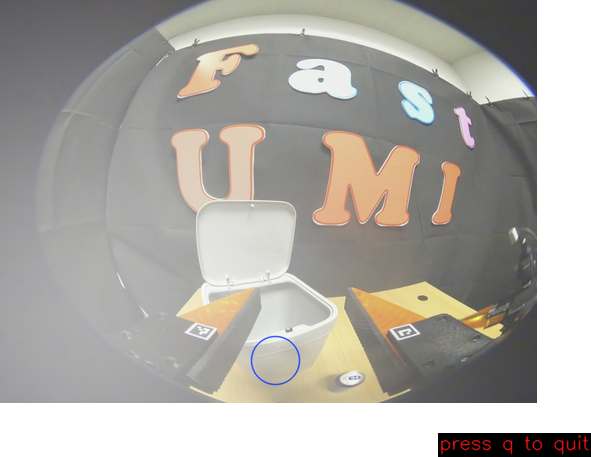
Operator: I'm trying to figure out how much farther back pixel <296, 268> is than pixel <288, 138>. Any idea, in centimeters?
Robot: It's 8.9 cm deeper.
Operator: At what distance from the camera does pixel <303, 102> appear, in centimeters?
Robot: Estimated at 50.0 cm.
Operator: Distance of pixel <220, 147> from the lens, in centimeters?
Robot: The depth is 53.6 cm.
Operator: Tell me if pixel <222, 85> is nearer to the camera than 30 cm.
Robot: No.
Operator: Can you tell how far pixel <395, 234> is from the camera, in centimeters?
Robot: Somewhere near 53.9 cm.
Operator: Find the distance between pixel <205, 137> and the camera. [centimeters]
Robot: 52.5 cm.
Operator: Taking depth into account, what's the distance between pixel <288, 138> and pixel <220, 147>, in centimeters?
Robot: Straight line: 21.2 cm.
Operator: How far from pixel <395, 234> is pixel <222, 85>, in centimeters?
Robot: Somewhere around 90.9 cm.
